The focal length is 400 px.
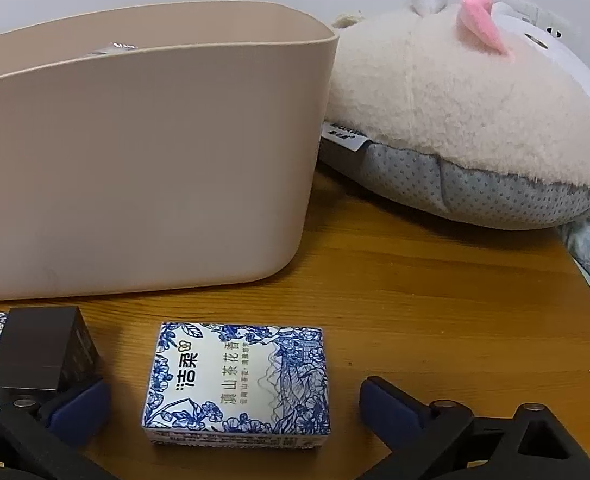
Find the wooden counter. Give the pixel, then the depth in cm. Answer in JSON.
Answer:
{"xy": [433, 286], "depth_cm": 21.4}

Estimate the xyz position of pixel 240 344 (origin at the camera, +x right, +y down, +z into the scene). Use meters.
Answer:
(-0.019, 0.038, 0.145)

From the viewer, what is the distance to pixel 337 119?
235 mm

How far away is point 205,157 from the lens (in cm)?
13.9

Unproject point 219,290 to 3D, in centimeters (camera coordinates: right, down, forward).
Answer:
(-3.7, 2.4, 19.6)

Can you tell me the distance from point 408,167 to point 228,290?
0.117 metres

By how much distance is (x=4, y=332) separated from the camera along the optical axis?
12.4 cm

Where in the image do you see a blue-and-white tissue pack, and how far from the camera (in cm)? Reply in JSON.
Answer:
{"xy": [237, 387], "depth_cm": 13.0}

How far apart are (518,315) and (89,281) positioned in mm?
225

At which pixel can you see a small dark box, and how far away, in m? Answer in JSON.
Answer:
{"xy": [39, 354], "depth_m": 0.119}

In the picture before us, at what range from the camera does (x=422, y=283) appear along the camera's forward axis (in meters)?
0.215

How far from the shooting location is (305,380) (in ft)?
0.445

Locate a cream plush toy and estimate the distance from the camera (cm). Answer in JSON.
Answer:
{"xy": [471, 123], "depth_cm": 18.6}

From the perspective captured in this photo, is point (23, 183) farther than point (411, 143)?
No

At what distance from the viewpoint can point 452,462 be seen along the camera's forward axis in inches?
2.88

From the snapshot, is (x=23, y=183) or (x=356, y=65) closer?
(x=23, y=183)

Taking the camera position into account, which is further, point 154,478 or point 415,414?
point 154,478

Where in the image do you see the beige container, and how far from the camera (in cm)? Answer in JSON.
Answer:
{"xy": [80, 167], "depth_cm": 12.7}

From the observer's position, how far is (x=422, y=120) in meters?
0.199

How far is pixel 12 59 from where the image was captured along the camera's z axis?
0.814ft

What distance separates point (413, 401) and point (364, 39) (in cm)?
20.3
